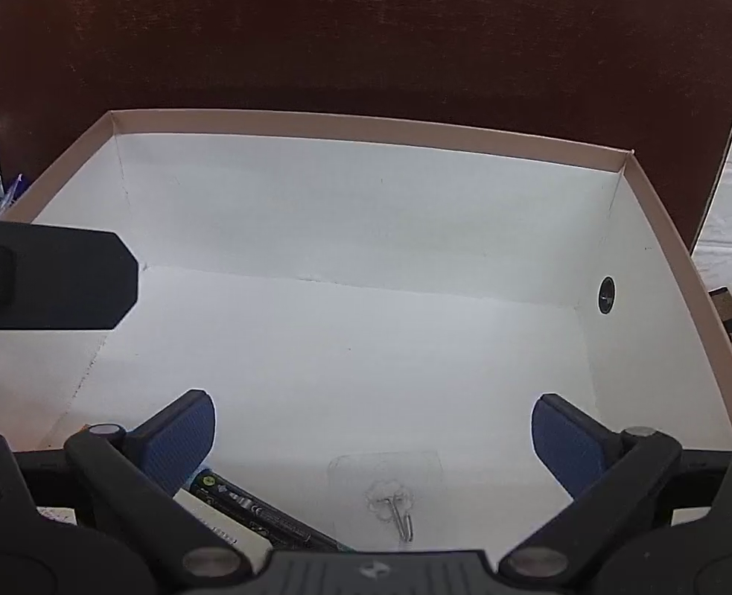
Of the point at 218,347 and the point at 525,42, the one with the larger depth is the point at 218,347.
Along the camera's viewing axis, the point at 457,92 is 11.6 in out.
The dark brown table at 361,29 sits 10.8 in from the camera.
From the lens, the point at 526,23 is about 10.5 in away.
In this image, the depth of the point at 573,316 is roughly 13.4 in.
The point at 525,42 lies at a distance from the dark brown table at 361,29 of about 3.6 in.
